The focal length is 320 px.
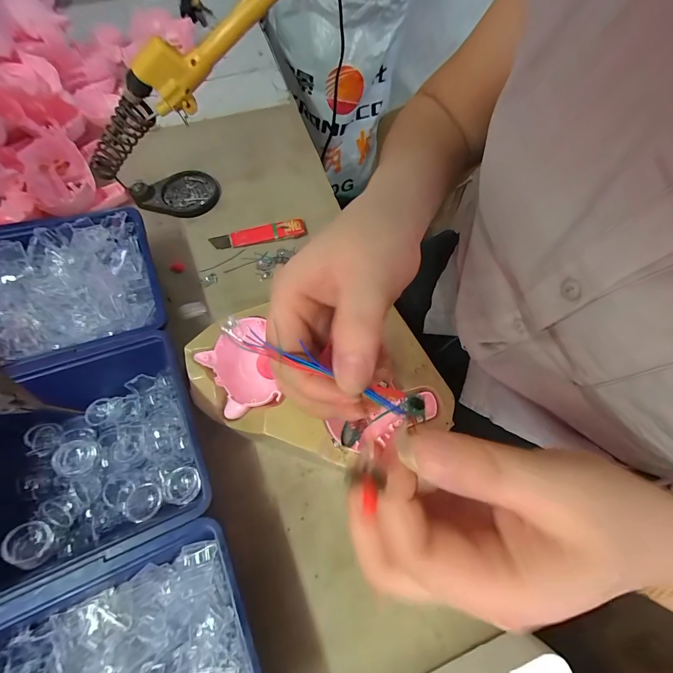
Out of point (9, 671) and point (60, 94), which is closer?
point (9, 671)

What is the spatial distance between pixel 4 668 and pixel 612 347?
0.387 meters

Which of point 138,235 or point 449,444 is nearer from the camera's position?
point 449,444

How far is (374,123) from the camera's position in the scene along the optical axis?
0.780m

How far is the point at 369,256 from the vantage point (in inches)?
5.28

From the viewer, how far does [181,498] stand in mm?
226

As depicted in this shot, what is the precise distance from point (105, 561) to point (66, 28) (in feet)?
2.232

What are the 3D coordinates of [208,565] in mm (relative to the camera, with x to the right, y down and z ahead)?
(-83, 148, 206)

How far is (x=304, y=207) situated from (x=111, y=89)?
14.79 inches

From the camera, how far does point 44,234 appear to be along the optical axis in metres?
0.288

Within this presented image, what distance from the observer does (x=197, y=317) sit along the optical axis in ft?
1.113

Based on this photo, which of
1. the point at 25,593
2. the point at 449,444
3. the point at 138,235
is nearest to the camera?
the point at 449,444

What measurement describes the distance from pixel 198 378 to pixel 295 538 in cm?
14.7

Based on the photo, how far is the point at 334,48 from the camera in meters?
0.607

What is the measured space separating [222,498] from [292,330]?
0.192 meters

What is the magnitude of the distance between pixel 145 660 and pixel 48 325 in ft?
0.813

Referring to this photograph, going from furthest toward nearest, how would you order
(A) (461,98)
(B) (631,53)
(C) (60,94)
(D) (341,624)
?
(C) (60,94)
(A) (461,98)
(D) (341,624)
(B) (631,53)

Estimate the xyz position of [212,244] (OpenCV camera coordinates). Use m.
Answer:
(-0.140, -0.104, 0.360)

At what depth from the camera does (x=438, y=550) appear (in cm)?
9.7

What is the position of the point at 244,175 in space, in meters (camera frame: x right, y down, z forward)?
(-0.115, -0.201, 0.399)

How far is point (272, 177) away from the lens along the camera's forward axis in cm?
39.5

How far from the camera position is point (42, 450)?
266mm
